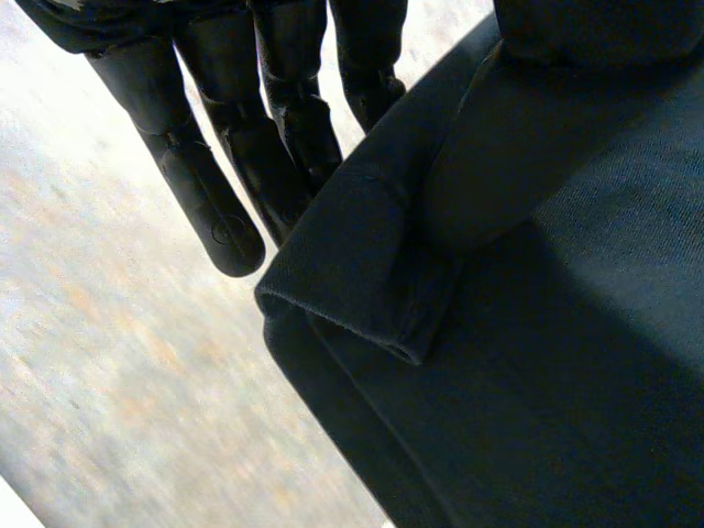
- What is the depth value of the spot at pixel (14, 169), in inches? Round it. Just the number.
= 26
- I'd like the distance from the camera to the spot at pixel (68, 433). Report lengths in inches. Round it. Just the number.
= 25
- How far away from the viewer does the spot at pixel (86, 288) sit, in inches? Round it. Just the number.
= 26
- From this vantage point, how far off is the spot at pixel (244, 343), in inches? Round it. Just the number.
= 27
- Estimate the distance that separates the spot at pixel (244, 343) and the spot at pixel (68, 433). Report lengths in inches. Round it. Just the number.
= 11
